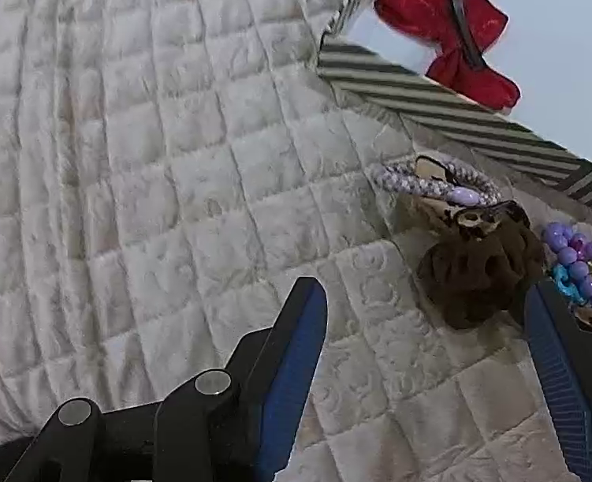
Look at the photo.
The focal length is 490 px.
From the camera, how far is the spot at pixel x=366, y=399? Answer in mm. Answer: 194 mm
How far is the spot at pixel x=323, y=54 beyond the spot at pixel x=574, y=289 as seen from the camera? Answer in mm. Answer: 36 mm
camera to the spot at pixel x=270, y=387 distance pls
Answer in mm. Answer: 85 mm
